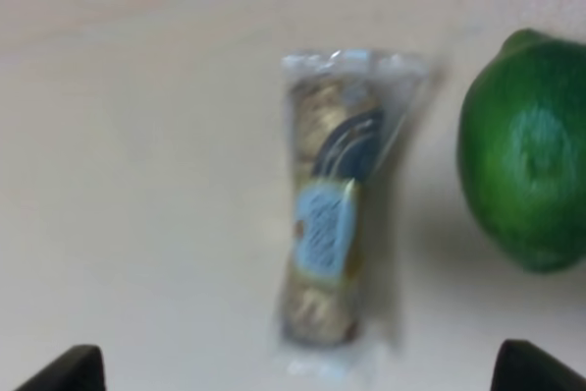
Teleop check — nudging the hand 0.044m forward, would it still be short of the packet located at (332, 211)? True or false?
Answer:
True
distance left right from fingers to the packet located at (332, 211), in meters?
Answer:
0.017m right
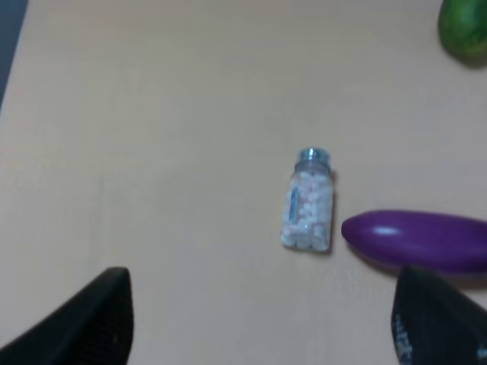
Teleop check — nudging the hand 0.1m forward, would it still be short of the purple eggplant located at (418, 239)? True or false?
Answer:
True
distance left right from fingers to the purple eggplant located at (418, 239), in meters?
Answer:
0.128m right
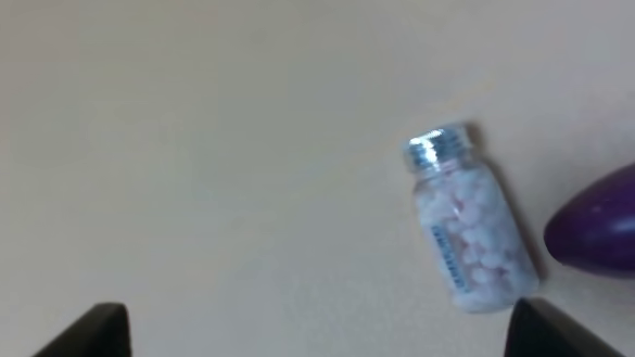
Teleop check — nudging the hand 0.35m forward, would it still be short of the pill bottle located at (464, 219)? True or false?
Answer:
False
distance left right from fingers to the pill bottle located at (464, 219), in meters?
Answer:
0.072m right
